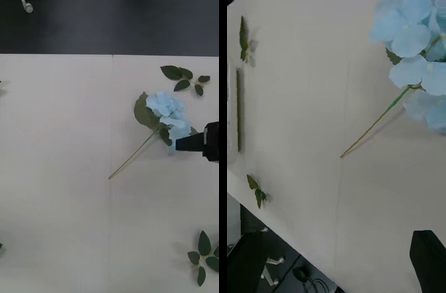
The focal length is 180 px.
What's the additional depth of the surface at (x=295, y=17) compared with the surface at (x=349, y=62)?
(a) 3.8 centimeters (b) 7.9 centimeters
b
From this vantage point, how far off is the surface at (x=366, y=145)?
(a) 32.1 centimeters (b) 61.1 centimeters
a
Does the surface at (x=301, y=185) lie beyond 70 centimeters of the camera?
(a) Yes (b) No
b
How far back from the lens is the blue flower at (x=418, y=59)?
(a) 66.7 centimeters (b) 17.2 centimeters (c) 33.9 centimeters (d) 131.2 centimeters
b
How much more distant from the viewpoint is the surface at (x=251, y=107) than the surface at (x=327, y=211)?
(a) 17.5 centimeters (b) 10.8 centimeters
a
Could you tell me how far apart the blue flower at (x=418, y=59) and the surface at (x=251, y=107) really are?
(a) 53.9 centimeters (b) 30.1 centimeters
a
From this vantage point, how far off is the surface at (x=269, y=196)?
(a) 57.0 centimeters (b) 26.4 centimeters
a
